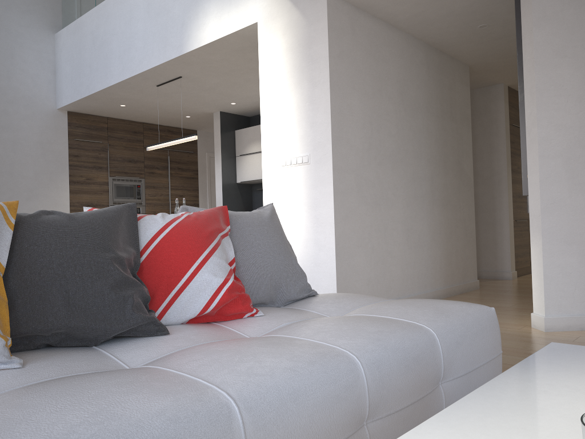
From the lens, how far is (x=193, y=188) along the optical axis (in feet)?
28.6

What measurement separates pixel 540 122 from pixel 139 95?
191 inches

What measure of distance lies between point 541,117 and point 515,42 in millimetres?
2022

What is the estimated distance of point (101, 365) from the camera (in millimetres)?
1239

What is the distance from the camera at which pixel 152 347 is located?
137 centimetres

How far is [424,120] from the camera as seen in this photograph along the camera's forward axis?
191 inches

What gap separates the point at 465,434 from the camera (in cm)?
68

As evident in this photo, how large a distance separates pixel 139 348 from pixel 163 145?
193 inches

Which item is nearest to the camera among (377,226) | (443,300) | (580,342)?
(443,300)

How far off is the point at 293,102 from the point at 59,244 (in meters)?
2.89

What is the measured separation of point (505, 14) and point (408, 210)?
1.85 meters

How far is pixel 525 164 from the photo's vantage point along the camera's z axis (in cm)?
357

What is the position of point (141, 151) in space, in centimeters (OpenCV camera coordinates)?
(-238, -107, 799)

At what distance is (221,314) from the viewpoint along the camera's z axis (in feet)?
5.56

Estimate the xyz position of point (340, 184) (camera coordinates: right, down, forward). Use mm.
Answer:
(361, -262, 3835)

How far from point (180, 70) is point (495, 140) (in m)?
4.01

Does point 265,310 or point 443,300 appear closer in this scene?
point 265,310

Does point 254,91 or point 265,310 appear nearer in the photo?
point 265,310

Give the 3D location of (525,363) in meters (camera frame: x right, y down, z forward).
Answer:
(0.47, 0.29, 1.02)

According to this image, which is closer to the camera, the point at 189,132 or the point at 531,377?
the point at 531,377

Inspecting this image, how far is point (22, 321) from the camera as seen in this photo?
128cm

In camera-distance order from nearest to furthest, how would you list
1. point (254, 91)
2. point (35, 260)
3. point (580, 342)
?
point (35, 260), point (580, 342), point (254, 91)

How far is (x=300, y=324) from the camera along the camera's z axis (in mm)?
1585
